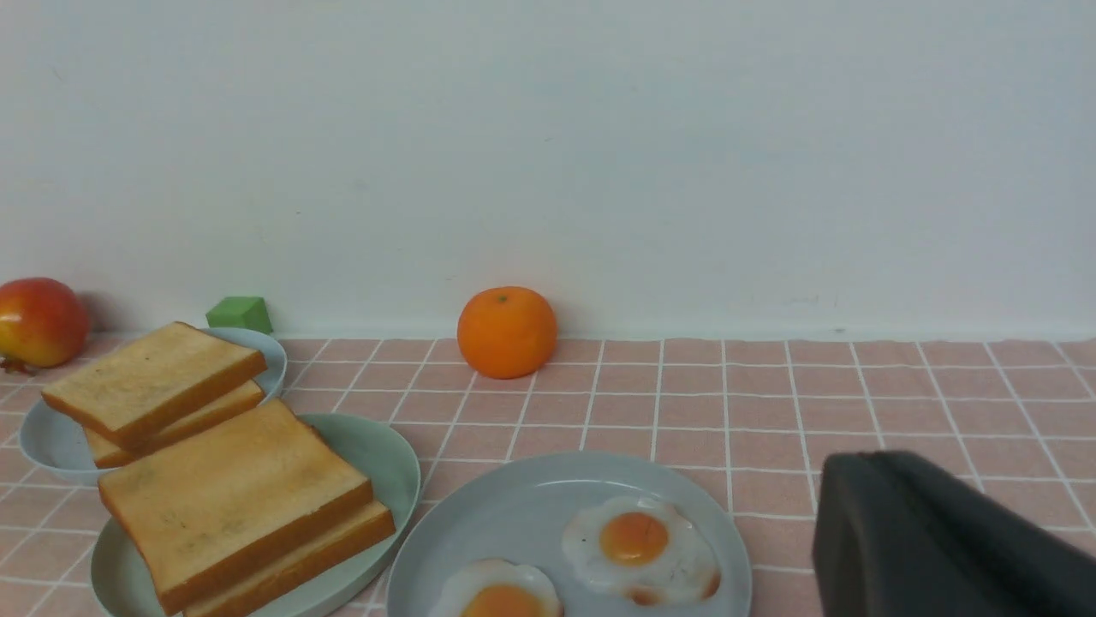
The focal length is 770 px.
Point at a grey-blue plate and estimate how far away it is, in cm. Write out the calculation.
Location: (500, 519)
Opposite edges: (410, 534), (739, 534)
Span in pixels = 739 - 410 = 329 px
Real span: about 18.1 cm
Distance = focal length * real span / span in pixels = 770 * 18.1 / 329 = 42.4 cm
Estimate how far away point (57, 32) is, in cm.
57.5
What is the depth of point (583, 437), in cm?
52.8
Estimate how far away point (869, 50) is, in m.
0.501
